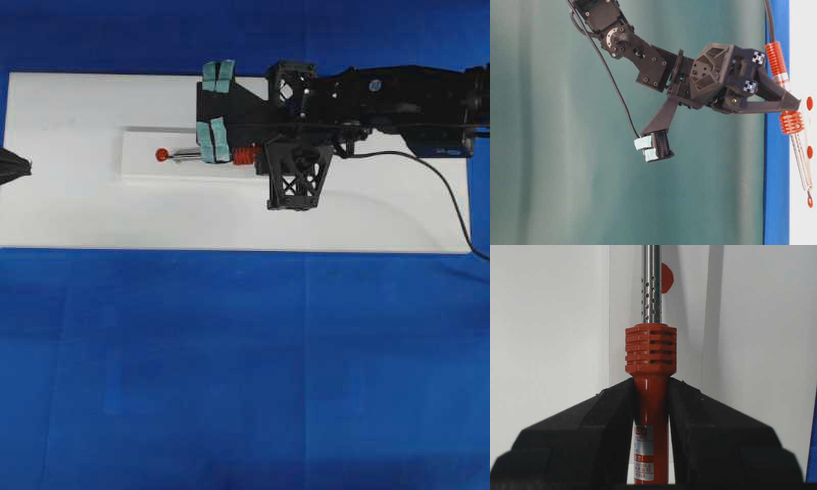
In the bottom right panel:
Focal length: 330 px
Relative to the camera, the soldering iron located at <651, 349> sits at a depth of 14.5 cm.
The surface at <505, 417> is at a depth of 21.6 cm.
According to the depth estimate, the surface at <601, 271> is 20.1 cm from the camera.
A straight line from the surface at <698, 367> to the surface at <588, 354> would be 6.9 cm long.
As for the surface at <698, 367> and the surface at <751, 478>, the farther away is the surface at <698, 367>.
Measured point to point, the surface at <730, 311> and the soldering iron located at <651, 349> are 8.8 cm apart.
